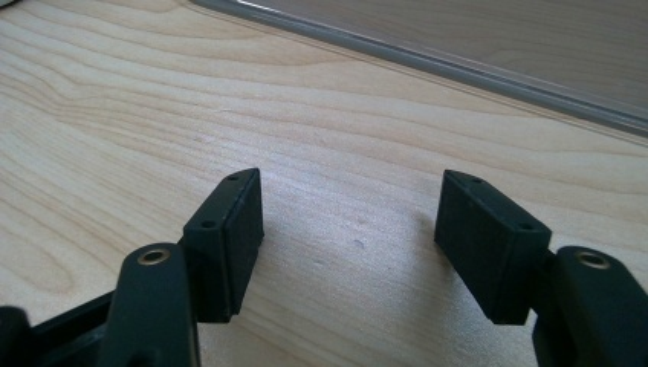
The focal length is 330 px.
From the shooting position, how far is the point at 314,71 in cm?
14.6

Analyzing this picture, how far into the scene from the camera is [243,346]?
92 millimetres

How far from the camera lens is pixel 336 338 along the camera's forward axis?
0.09 metres

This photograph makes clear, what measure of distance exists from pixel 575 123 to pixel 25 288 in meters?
0.20

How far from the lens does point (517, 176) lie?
4.76 inches

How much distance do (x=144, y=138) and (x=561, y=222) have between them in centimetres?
15.4

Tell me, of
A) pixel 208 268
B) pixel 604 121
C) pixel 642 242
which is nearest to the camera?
pixel 208 268

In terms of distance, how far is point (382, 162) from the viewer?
12.3cm

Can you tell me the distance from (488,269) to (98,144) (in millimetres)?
138

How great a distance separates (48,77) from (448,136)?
172 mm

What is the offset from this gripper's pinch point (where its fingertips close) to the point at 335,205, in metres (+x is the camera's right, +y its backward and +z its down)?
(-0.005, -0.002, 0.001)

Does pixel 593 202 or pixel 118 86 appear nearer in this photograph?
pixel 593 202

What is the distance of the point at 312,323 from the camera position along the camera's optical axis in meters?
0.10

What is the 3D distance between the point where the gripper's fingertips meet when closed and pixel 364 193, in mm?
8

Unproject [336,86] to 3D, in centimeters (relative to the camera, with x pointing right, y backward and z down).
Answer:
(0.6, -14.2, -4.1)

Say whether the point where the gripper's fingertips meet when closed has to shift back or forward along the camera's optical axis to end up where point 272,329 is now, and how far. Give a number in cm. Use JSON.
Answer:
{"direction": "back", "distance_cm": 1.8}

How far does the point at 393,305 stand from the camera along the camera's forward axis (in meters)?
0.10

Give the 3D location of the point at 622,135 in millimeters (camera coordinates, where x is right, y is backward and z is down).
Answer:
(118, -130, -19)

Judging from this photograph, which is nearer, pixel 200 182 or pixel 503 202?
pixel 503 202

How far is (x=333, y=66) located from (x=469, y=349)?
0.12 metres

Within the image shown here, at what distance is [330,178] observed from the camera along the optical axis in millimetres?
120

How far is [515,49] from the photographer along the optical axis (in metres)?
0.15

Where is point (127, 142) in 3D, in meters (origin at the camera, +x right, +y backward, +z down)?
(-0.075, -0.126, -0.015)

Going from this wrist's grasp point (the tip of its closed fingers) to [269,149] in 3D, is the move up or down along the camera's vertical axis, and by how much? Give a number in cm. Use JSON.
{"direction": "up", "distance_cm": 1.9}

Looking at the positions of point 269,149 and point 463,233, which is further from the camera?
point 269,149

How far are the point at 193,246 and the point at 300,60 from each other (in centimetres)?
10.9

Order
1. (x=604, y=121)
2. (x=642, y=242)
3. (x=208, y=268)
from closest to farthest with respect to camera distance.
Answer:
(x=208, y=268) → (x=642, y=242) → (x=604, y=121)
